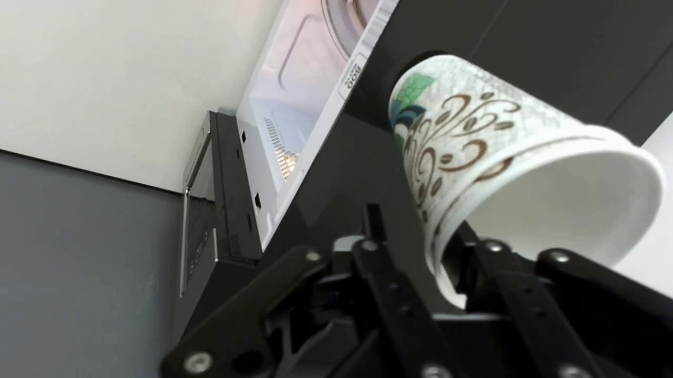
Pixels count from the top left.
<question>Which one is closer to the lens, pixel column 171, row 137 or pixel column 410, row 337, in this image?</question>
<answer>Pixel column 410, row 337</answer>
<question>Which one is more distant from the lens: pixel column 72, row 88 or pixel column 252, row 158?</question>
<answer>Pixel column 72, row 88</answer>
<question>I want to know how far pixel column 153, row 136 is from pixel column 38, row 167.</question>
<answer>14.0 cm</answer>
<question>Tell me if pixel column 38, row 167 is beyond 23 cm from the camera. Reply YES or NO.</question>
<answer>YES</answer>
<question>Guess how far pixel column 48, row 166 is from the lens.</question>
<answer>49.2 cm</answer>
